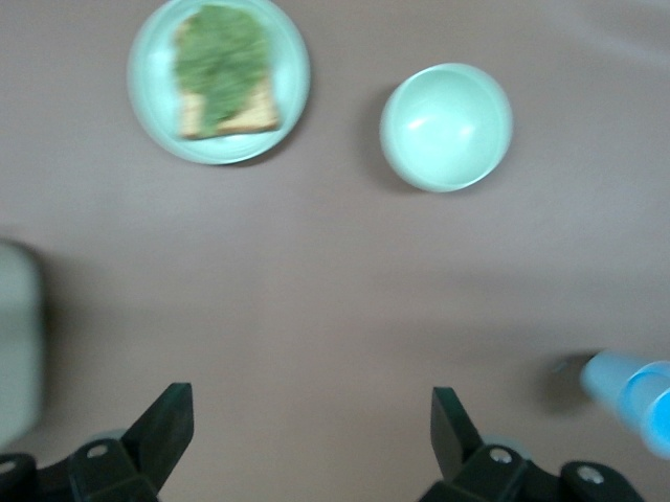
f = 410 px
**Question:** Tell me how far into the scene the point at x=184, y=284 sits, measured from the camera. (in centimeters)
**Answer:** The point at x=184, y=284 sits about 50.9 cm away.

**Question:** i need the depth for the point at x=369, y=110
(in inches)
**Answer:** 19.5 in.

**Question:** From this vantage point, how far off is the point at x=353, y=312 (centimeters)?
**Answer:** The camera is 51.3 cm from the point at x=353, y=312.

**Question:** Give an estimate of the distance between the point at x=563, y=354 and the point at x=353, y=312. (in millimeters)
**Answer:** About 277 mm, straight-line.

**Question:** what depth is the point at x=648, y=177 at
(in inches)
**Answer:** Depth: 19.8 in.

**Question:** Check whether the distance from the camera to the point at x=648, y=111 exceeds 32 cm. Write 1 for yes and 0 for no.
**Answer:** 1

